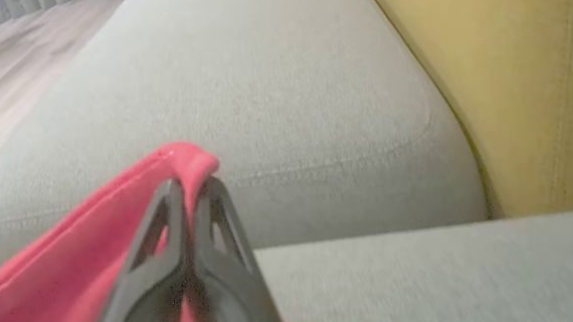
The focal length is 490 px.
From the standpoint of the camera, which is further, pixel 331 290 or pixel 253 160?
pixel 253 160

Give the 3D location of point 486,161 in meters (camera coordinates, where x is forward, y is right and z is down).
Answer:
(0.485, 0.177, 0.000)

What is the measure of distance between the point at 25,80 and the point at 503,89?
2.111m

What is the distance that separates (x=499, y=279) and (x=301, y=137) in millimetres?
238

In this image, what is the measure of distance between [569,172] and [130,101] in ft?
1.428

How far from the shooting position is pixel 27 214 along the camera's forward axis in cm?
47.3

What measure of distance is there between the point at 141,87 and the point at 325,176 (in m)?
0.283

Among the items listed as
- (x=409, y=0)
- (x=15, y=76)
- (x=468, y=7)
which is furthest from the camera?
(x=15, y=76)

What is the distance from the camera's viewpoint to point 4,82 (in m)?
2.085

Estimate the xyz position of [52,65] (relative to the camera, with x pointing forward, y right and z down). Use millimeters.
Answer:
(2163, -1107, -461)

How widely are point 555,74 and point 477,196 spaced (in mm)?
146

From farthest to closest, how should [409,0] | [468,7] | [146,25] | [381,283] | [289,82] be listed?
[146,25], [409,0], [289,82], [468,7], [381,283]

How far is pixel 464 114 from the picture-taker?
50.8 cm

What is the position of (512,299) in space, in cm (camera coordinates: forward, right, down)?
(25.1, 10.3, 6.5)

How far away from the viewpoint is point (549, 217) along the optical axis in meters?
0.314

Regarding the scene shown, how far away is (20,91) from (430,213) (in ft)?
6.415

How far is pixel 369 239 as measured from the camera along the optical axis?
32.7 centimetres

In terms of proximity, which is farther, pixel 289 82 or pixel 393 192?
pixel 289 82

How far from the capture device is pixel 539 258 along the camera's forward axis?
0.273 metres

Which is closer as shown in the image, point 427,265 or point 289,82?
point 427,265

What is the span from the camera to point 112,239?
15.5cm

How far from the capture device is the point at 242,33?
27.48 inches

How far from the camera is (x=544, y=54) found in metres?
0.371
